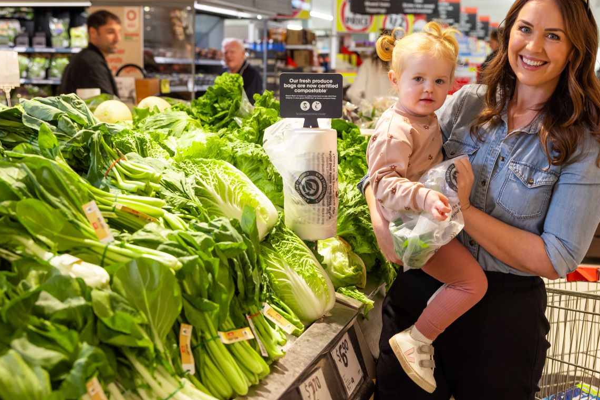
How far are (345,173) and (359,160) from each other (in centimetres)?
9

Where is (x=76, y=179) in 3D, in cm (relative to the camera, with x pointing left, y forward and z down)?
(44, 137, -4)

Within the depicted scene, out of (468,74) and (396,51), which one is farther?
(468,74)

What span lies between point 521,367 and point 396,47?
0.94 meters

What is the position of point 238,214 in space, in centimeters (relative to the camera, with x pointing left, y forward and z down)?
(17, 190, 4)

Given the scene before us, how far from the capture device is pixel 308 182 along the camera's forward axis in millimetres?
1949

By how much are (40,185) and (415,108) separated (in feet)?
3.29

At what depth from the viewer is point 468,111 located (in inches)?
77.0

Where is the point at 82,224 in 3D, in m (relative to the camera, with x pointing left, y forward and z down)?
(0.41, 1.30, 0.05)

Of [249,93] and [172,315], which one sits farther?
[249,93]

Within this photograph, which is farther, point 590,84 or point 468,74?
point 468,74

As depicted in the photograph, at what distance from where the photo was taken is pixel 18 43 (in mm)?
7915

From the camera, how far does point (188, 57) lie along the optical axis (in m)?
6.65

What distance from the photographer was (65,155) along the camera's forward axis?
1586mm

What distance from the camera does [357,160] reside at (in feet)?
8.51

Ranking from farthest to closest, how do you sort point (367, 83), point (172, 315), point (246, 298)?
point (367, 83) → point (246, 298) → point (172, 315)

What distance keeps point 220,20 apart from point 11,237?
25.7 feet

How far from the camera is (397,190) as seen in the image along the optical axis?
170 cm

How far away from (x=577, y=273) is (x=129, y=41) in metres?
5.28

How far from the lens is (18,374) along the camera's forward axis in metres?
0.97

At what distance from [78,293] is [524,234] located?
3.60ft

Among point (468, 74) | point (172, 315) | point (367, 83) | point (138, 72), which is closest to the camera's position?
point (172, 315)

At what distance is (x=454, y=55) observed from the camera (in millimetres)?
1886
